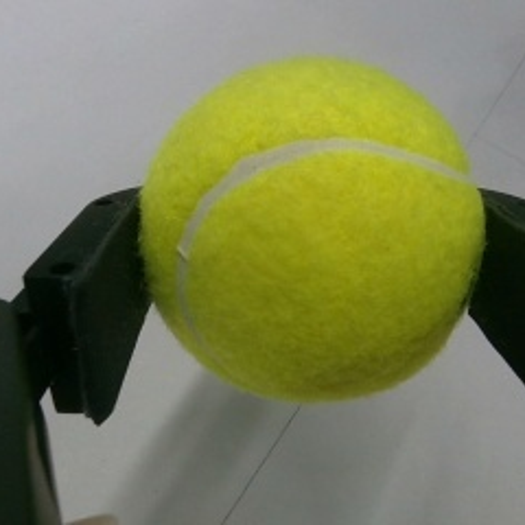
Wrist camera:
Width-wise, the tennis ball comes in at 2.5 inches.
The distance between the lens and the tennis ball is 3.0 inches.
